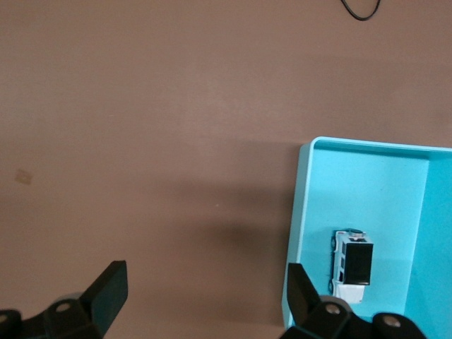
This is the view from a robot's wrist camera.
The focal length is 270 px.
**How far to go forward till I'm level with the bin located at x=299, y=212?**
248 millimetres.

**The bin located at x=299, y=212 sideways from the fingers: how far?**
Right 123 millimetres.

